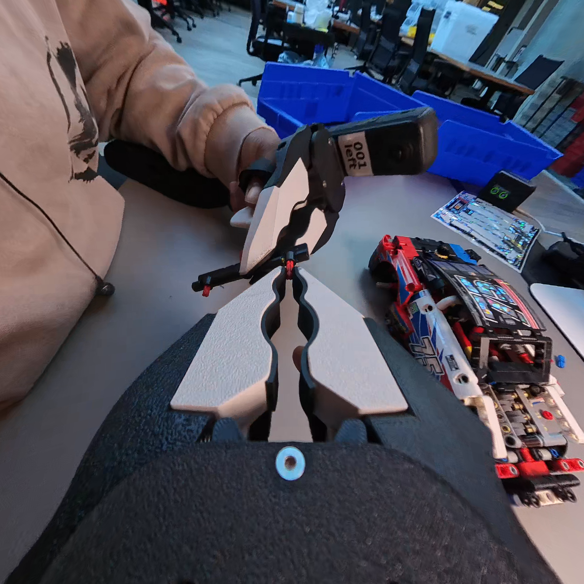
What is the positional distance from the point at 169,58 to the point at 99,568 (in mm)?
409

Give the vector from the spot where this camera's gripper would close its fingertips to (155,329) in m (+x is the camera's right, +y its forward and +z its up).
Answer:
(-0.112, 0.048, -0.045)

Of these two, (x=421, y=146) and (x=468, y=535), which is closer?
(x=468, y=535)

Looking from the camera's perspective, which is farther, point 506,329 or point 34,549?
point 506,329

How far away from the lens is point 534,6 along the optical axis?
421.1 centimetres

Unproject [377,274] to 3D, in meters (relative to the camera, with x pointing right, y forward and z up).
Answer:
(0.105, 0.299, 0.022)

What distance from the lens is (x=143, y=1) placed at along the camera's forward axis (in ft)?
9.718

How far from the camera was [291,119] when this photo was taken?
0.430 m

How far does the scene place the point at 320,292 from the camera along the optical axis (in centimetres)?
11.0

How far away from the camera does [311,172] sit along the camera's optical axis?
203 mm

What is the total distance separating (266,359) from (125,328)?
6.81 inches

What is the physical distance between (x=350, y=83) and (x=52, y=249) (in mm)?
683

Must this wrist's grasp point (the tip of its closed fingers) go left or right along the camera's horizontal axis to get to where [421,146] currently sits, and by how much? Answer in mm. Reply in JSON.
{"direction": "right", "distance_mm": 97}

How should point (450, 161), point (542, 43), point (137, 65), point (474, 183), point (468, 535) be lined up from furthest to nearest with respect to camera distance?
point (542, 43), point (474, 183), point (450, 161), point (137, 65), point (468, 535)

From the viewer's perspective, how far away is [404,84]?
9.230 feet

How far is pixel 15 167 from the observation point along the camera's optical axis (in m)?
0.152

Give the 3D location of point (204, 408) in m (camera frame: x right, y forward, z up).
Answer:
(-0.023, 0.064, -0.030)

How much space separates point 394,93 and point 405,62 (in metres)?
4.181

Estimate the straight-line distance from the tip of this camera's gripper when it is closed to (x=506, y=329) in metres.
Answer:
0.179

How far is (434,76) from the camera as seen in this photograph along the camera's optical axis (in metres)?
2.693

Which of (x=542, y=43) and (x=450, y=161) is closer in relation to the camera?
(x=450, y=161)

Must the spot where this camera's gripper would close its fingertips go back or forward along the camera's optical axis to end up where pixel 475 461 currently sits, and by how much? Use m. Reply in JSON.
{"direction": "back", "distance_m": 0.099}

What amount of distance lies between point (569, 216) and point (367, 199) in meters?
3.664

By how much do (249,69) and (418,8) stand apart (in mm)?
2917

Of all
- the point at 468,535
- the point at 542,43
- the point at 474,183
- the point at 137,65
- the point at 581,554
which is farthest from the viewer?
the point at 542,43

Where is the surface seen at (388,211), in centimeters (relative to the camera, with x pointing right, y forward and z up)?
(16.1, 40.9, 13.4)

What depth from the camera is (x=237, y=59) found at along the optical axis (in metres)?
3.319
